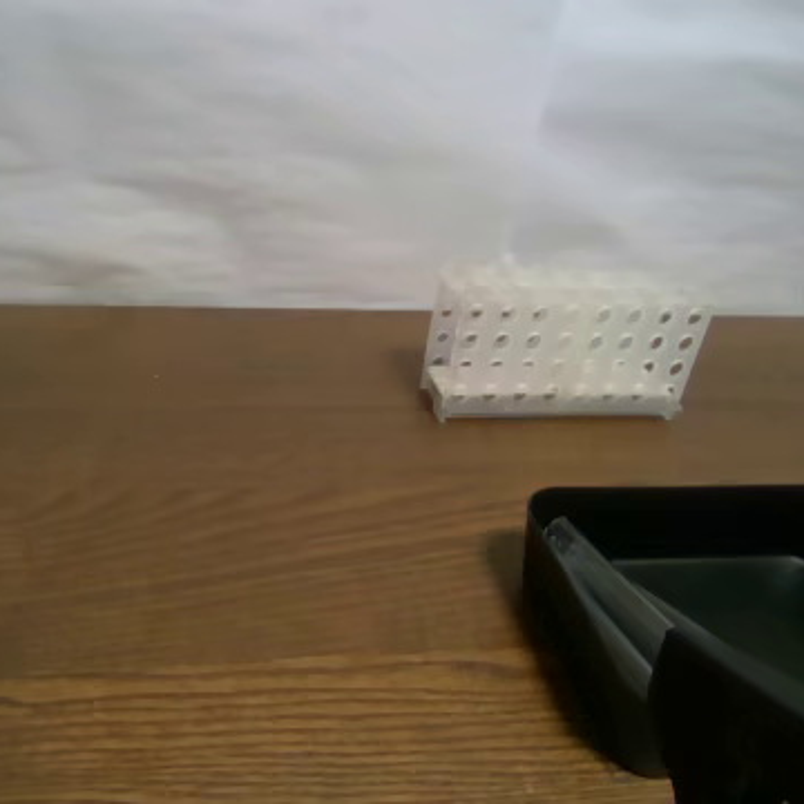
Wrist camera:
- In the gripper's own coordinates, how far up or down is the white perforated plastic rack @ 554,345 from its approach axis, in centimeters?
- Move the gripper 10.3cm down.
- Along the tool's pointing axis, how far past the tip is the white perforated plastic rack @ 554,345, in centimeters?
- The white perforated plastic rack @ 554,345 is 38.0cm ahead.
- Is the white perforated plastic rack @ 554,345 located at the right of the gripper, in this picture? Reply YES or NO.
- YES
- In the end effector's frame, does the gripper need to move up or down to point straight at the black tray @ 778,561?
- Move down.
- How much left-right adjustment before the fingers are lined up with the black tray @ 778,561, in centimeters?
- 25.1cm right, approximately.
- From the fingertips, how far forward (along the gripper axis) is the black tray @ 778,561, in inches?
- Approximately 9.5in.
